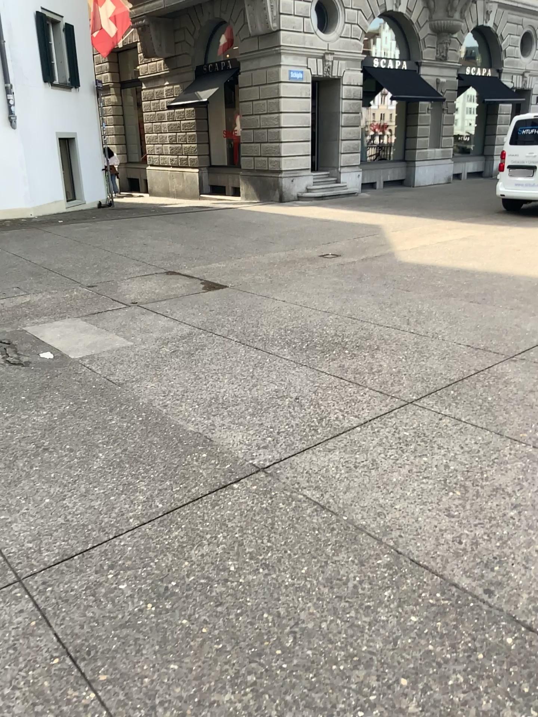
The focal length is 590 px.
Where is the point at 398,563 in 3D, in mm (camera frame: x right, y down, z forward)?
(461, 754, 2111)

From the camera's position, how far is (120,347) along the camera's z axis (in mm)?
4523

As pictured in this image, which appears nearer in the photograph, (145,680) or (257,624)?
(145,680)

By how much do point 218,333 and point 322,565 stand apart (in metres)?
2.85

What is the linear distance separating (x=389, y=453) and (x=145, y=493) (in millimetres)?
1145

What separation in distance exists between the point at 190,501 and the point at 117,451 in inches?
24.7

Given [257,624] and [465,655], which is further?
[257,624]

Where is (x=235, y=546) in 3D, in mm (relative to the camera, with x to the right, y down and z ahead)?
(-122, 738, 2244)

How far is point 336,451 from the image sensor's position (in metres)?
2.89

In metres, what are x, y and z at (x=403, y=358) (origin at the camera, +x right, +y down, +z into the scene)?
(0.92, 0.05, 4.02)

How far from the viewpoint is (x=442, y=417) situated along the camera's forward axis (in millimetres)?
3170

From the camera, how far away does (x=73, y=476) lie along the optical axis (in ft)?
9.06

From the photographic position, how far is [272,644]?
1.80 m

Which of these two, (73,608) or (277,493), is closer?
(73,608)

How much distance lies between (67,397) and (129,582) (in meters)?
1.82

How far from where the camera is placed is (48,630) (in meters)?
1.88

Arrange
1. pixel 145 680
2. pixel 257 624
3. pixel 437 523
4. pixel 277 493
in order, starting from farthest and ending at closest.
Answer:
pixel 277 493 → pixel 437 523 → pixel 257 624 → pixel 145 680

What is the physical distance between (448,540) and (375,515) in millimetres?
299

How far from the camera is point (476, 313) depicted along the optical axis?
4.88 meters

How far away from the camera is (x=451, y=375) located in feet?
12.2

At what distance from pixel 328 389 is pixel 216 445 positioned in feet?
2.95

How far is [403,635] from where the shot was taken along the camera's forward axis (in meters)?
1.80

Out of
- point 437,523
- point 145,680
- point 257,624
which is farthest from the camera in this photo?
point 437,523
